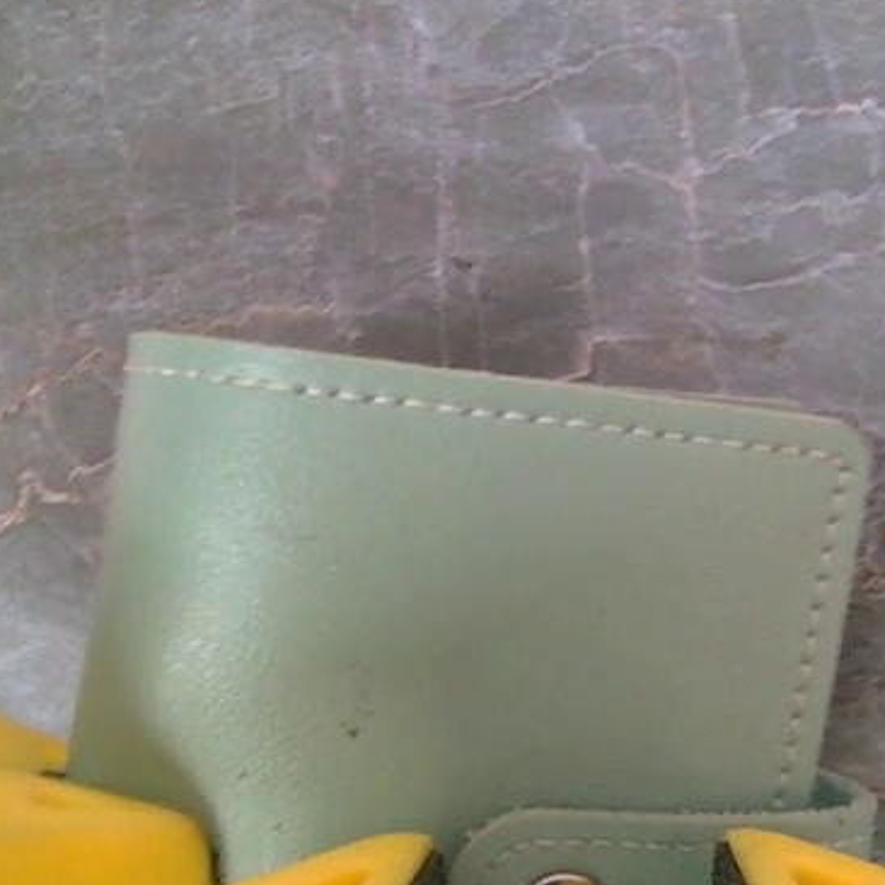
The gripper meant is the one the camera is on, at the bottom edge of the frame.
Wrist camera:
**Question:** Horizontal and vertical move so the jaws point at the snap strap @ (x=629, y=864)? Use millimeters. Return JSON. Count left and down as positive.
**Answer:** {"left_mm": -5, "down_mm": -4}

